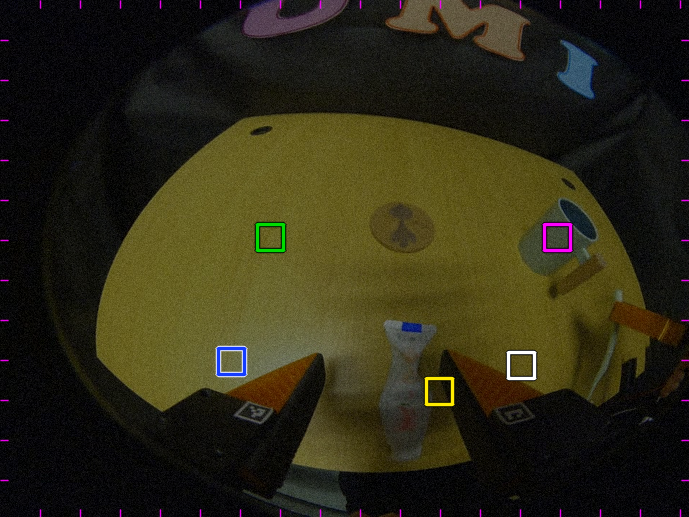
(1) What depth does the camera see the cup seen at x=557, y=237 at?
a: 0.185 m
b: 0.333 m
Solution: a: 0.185 m
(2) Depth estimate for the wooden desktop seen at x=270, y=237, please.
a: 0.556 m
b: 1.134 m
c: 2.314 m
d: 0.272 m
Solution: d: 0.272 m
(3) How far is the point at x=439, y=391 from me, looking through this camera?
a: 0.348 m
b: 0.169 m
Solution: b: 0.169 m
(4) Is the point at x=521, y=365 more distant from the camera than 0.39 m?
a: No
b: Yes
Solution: a: No
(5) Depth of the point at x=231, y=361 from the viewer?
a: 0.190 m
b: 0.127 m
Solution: a: 0.190 m
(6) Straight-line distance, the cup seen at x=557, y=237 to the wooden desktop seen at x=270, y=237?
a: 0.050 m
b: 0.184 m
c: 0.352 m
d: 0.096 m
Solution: c: 0.352 m
